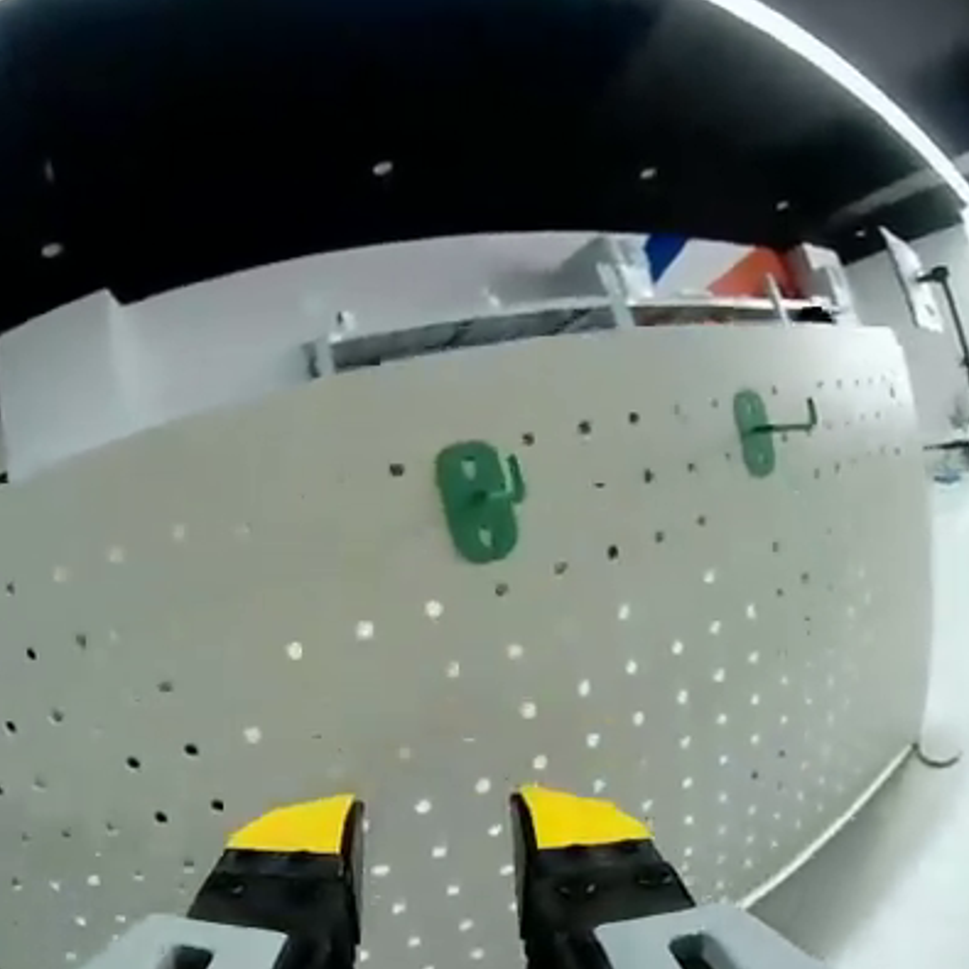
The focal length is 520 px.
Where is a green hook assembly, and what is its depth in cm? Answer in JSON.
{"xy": [482, 491], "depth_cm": 18.8}
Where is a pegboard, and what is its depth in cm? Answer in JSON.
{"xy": [214, 621], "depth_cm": 17.0}
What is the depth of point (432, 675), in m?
0.19
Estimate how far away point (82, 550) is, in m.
0.16
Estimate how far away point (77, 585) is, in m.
0.16
